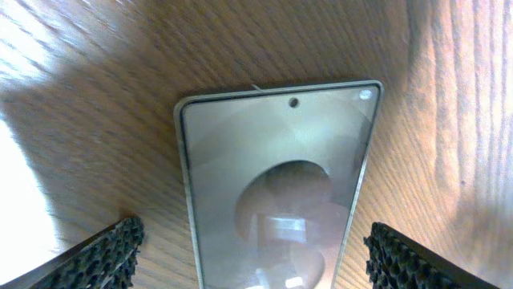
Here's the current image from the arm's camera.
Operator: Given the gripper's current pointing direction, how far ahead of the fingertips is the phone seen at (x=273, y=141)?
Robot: approx. 16 mm
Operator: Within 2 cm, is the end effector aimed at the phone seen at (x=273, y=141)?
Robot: no
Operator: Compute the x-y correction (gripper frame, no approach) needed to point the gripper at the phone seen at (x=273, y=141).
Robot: right by 6 mm; up by 31 mm
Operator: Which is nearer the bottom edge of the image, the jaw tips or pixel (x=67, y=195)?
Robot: the jaw tips
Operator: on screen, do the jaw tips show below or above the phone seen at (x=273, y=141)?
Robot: below
